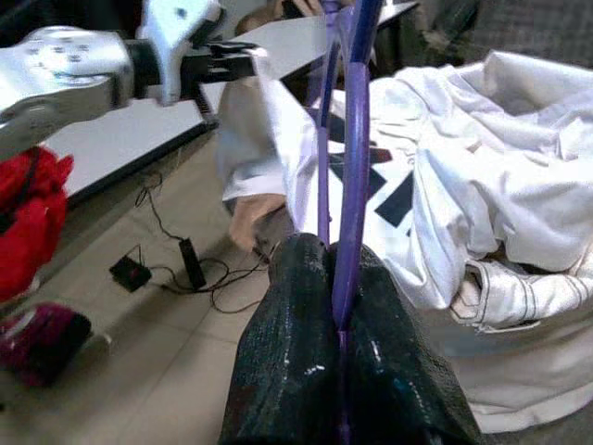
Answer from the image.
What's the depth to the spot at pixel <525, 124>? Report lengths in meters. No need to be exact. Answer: 0.41
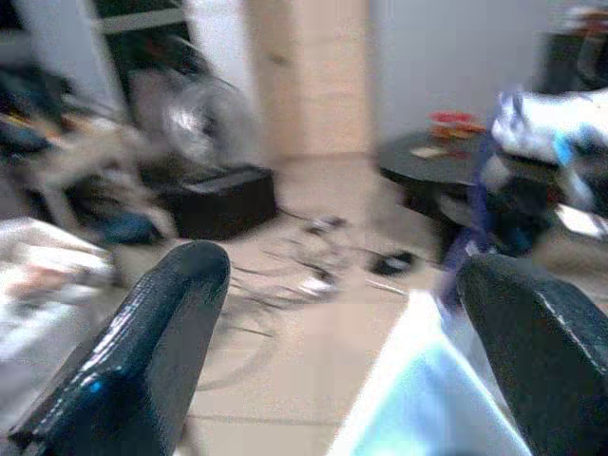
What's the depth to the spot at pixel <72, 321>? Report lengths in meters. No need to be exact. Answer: 0.57
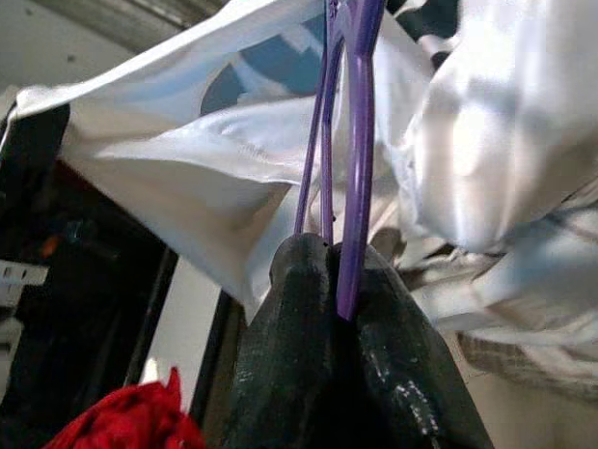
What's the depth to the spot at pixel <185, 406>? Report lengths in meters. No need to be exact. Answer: 0.68
